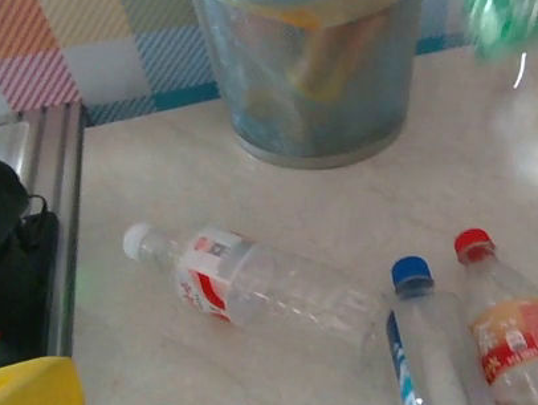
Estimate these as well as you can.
Would pulling the blue-capped bottle located at (436, 380) toward the white-capped bottle located at (244, 278) mean dragging it to the left in the image?
Answer: yes
Plotting raw top-origin pixel (x, y) centers on a standard y-up chart, which point sits nearer the chart's bottom, the white-capped bottle located at (244, 278) or the red-capped bottle located at (514, 345)?
Answer: the white-capped bottle
Which answer, left or right, is the mistaken side of the gripper where the white-capped bottle located at (244, 278) sits in the camera view?
Answer: right
When a scanner sweeps this picture from top to bottom, does it reach the red-capped bottle located at (514, 345) later than the white-capped bottle located at (244, 278)?
Answer: yes
To grab the blue-capped bottle located at (436, 380), should the operator jog the gripper to the left or right, as seen in the camera image?
Answer: right
